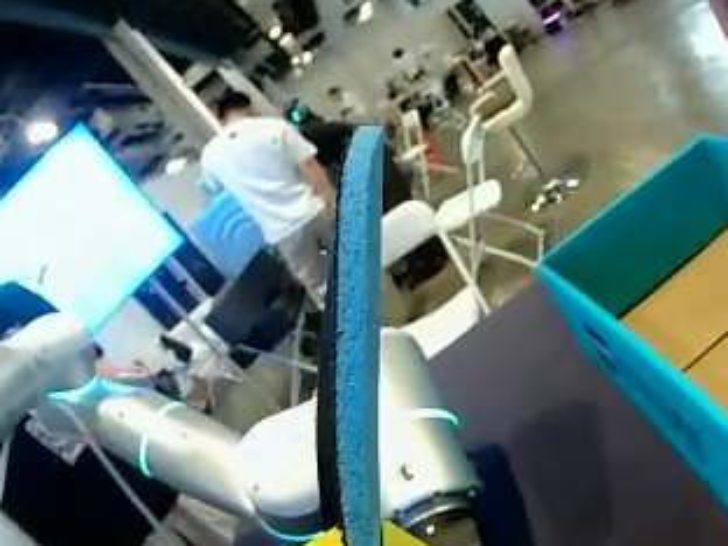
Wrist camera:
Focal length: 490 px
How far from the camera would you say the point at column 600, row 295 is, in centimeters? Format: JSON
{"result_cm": 56.3}
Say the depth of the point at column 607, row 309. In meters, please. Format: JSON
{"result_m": 0.570}
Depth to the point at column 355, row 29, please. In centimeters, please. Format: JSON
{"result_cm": 681.3}
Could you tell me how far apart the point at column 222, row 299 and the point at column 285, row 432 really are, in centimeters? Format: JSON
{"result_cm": 231.9}
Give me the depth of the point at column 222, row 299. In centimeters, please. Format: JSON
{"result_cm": 263.3}
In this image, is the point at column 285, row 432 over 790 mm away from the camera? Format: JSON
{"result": false}
